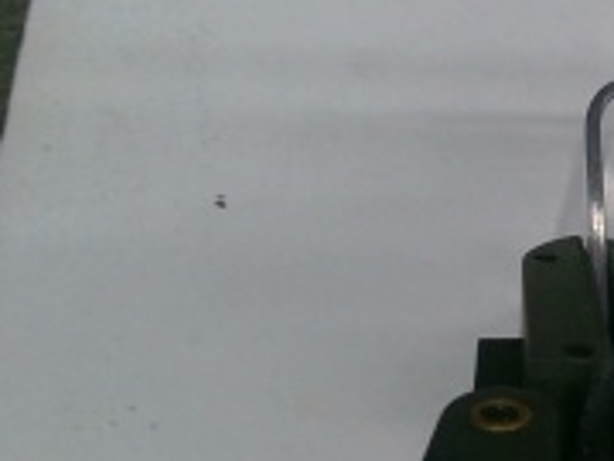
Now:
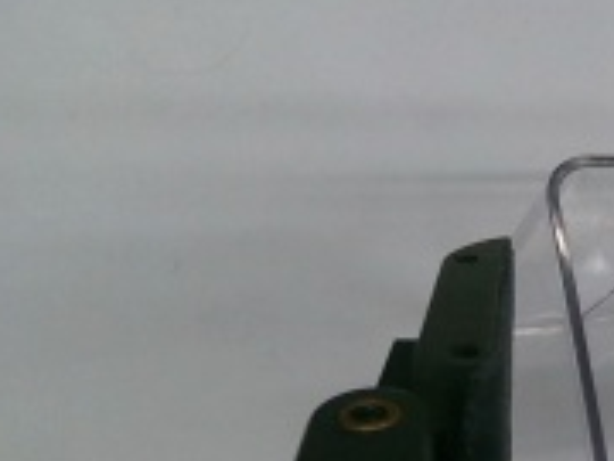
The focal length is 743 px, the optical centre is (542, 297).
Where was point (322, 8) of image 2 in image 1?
out of view
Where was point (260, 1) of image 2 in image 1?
out of view
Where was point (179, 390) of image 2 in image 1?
out of view
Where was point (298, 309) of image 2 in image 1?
out of view
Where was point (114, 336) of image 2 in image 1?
out of view
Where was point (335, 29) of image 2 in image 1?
out of view
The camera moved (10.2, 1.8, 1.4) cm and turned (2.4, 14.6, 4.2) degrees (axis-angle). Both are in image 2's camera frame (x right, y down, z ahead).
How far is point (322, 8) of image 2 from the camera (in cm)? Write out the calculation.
In image 1: out of view, so can't triangulate
Depth by eye ≈ 23.2 cm
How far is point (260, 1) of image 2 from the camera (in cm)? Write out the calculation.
In image 1: out of view, so can't triangulate
Depth by eye ≈ 22.6 cm
